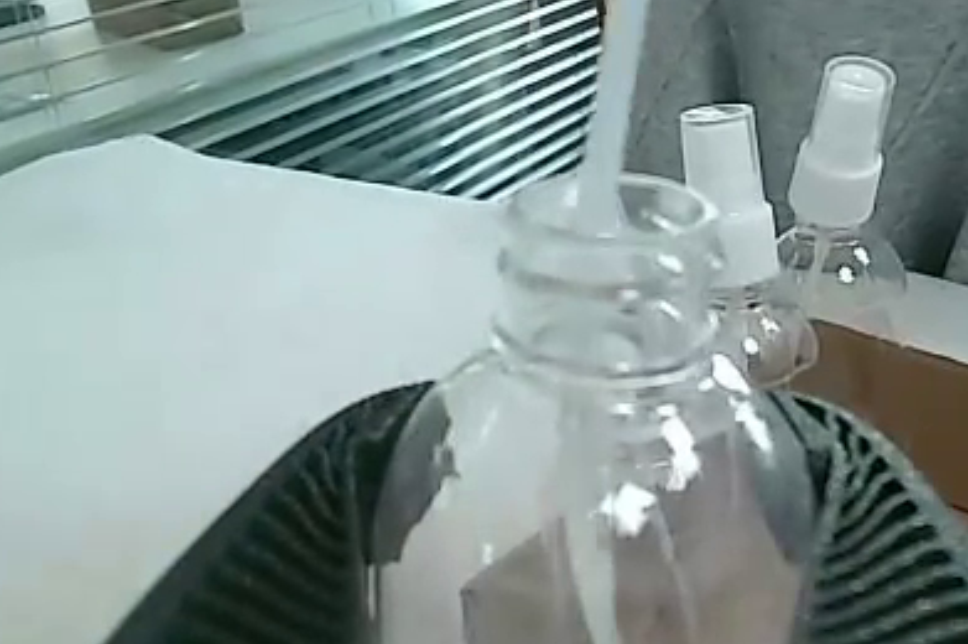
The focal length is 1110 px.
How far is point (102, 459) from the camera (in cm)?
38.8
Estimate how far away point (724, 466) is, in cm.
10.7
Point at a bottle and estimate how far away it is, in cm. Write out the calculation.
Location: (592, 523)
Edges: (380, 501), (813, 501)
Size in the image = 813 - 380 = 433 px
Actual size: about 4.2 cm
Distance = focal length * actual size / size in the image = 1110 * 4.2 / 433 = 10.8 cm
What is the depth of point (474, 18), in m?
1.292
